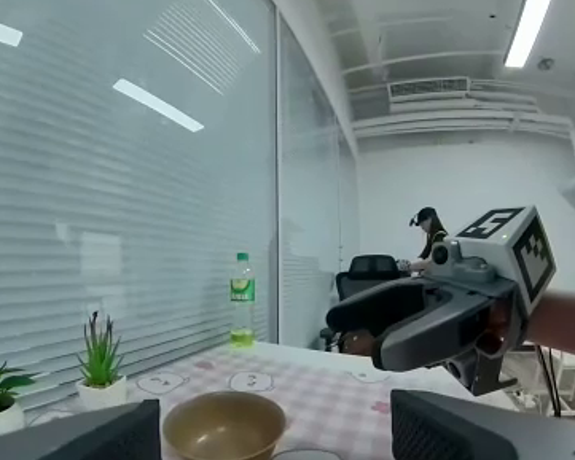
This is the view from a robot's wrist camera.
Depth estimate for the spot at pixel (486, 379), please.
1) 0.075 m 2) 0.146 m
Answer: 2
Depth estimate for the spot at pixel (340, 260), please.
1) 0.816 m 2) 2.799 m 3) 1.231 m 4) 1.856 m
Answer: 4
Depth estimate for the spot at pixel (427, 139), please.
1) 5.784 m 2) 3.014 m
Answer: 2
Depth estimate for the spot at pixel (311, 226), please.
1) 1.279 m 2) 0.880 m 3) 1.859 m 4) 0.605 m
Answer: 1
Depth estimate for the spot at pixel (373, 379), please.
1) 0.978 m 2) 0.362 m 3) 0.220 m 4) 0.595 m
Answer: 2
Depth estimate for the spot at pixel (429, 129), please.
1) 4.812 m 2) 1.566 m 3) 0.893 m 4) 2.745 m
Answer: 4
